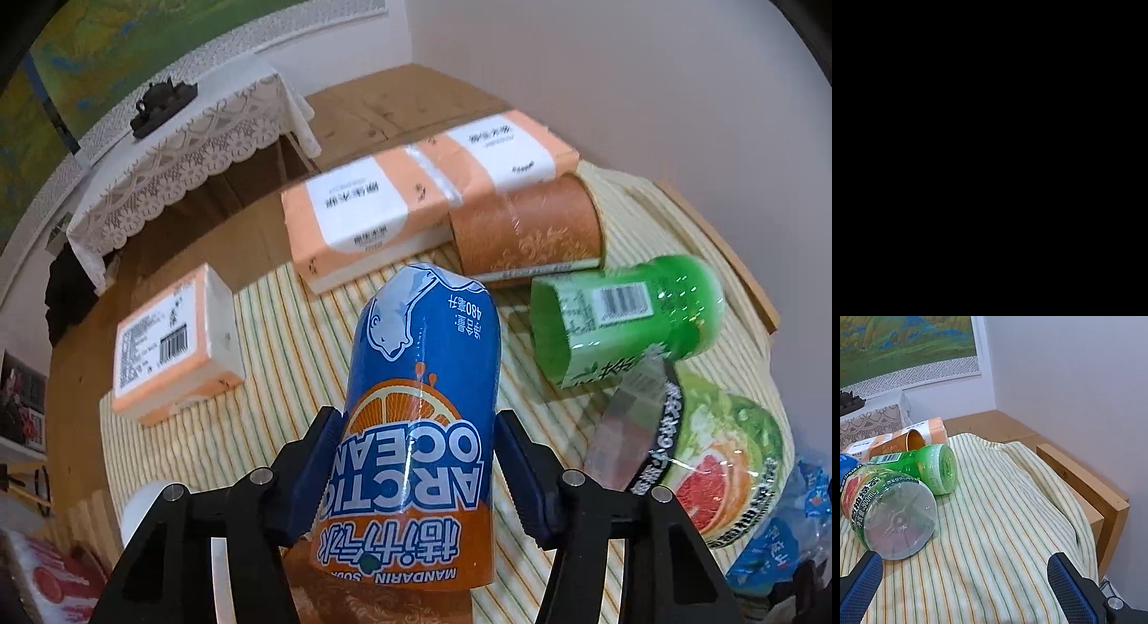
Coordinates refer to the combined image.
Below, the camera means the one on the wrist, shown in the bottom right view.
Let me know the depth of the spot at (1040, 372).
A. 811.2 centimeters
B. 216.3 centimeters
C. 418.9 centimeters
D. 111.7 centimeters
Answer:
D. 111.7 centimeters
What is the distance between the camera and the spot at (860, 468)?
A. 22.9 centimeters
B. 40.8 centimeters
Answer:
A. 22.9 centimeters
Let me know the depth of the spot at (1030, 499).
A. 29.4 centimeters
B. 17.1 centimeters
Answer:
A. 29.4 centimeters
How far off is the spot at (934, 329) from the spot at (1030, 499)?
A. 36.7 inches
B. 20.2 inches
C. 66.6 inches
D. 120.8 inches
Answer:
C. 66.6 inches
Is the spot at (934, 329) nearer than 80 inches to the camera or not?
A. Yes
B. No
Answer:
A. Yes
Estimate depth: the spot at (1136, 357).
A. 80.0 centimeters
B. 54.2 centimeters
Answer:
B. 54.2 centimeters
